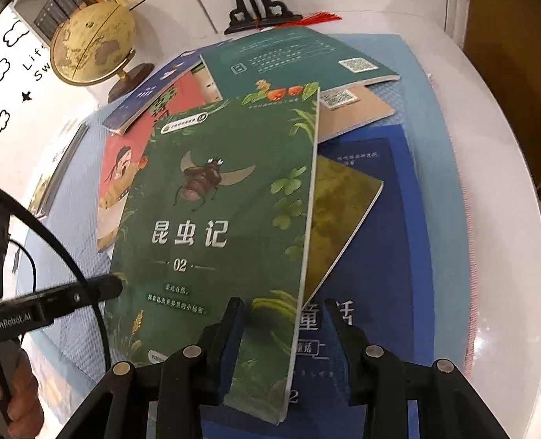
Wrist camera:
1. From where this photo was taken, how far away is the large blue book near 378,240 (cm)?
roughly 13.1 cm
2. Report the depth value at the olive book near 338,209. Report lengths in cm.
roughly 14.2 cm
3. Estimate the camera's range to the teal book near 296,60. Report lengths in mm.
roughly 216 mm
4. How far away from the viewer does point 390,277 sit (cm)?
roughly 12.1 cm
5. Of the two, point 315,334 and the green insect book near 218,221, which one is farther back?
the green insect book near 218,221
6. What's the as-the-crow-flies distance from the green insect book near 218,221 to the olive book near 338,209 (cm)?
roughly 7.4 cm
